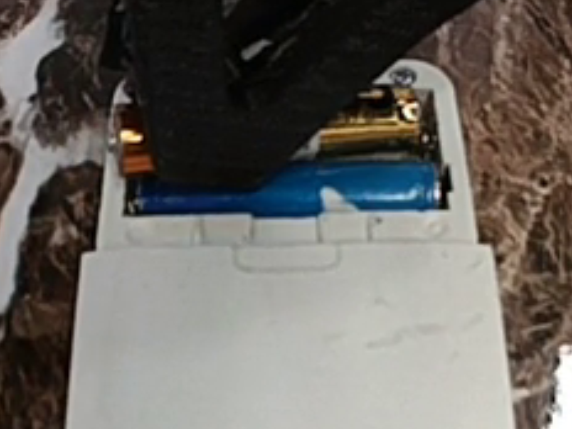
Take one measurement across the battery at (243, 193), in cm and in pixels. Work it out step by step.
Real size ≈ 4.2 cm
Opposite edges: (131, 199), (439, 183)
Apparent size = √((439 − 131)² + (199 − 183)²) = 308 px
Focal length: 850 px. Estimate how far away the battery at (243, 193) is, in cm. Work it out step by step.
Distance from the camera = focal length × real size ÷ apparent size = 850 × 4.2 ÷ 308 = 11.6 cm
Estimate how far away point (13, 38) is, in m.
0.15
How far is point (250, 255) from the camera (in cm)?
10.7
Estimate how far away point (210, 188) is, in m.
0.11
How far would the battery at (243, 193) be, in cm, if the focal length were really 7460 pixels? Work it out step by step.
Distance from the camera = focal length × real size ÷ apparent size = 7460 × 4.2 ÷ 308 = 101.7 cm
